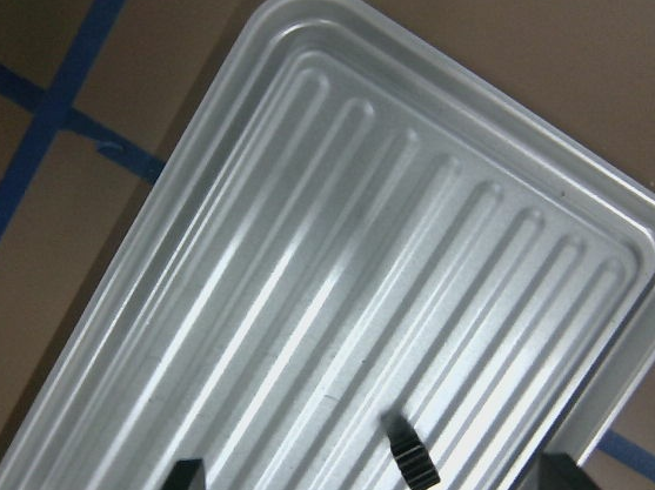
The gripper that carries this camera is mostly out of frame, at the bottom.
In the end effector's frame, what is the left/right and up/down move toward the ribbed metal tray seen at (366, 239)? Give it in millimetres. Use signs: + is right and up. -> [3, 64]
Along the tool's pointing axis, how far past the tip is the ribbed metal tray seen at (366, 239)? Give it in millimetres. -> 61
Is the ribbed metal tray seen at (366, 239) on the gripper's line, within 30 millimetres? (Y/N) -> N
